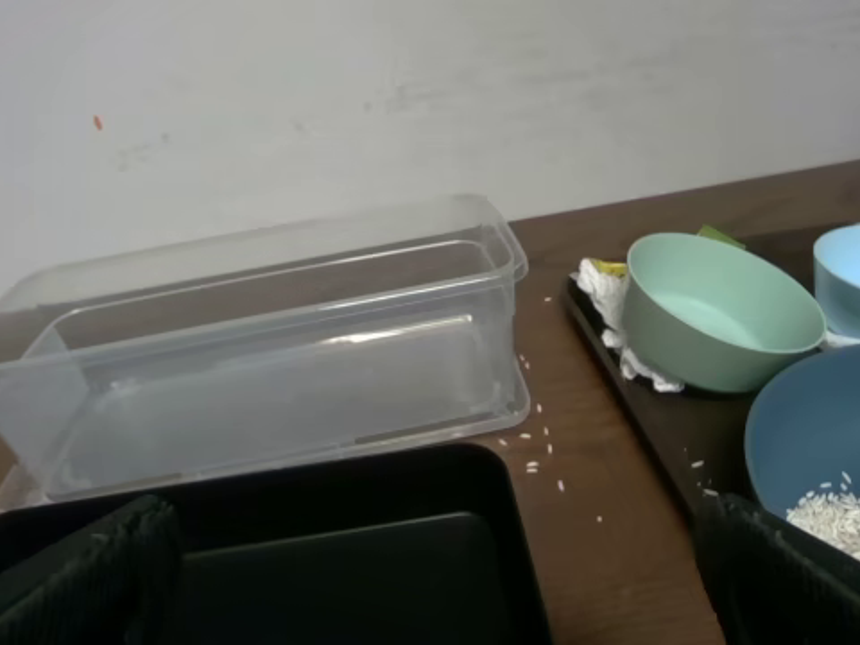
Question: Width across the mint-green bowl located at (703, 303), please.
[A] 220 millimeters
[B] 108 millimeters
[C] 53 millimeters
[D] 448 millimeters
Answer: B

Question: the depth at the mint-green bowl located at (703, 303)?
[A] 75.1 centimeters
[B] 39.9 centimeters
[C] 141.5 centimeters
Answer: B

